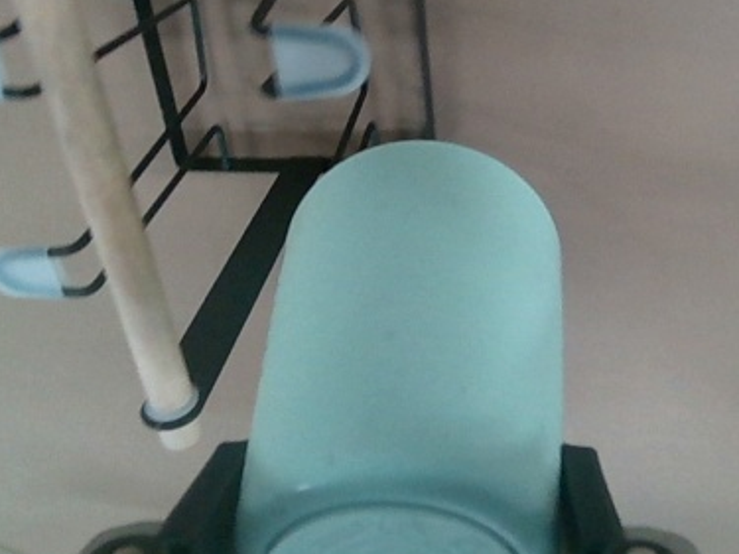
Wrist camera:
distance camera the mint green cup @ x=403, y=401 5.0 inches
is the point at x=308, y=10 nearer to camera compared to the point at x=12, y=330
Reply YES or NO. YES
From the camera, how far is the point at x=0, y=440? 22.8 inches
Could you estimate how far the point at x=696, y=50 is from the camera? 12.6 inches
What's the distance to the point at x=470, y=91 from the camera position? 13.8 inches
